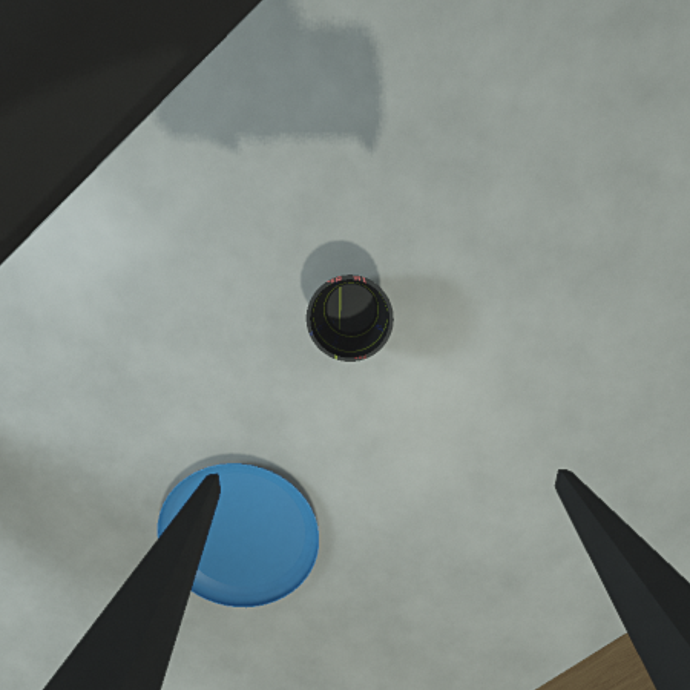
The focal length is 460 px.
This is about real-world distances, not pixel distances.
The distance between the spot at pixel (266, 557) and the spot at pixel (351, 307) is 273 millimetres.
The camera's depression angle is 77°.
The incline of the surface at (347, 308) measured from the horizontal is 0°.
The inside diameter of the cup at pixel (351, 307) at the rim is 62 millimetres.
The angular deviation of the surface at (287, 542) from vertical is 90°.
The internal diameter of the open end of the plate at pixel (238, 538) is 159 millimetres.
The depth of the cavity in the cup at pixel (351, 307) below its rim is 58 millimetres.
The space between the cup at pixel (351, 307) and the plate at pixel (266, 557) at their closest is 143 millimetres.
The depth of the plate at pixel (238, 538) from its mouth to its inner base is 11 millimetres.
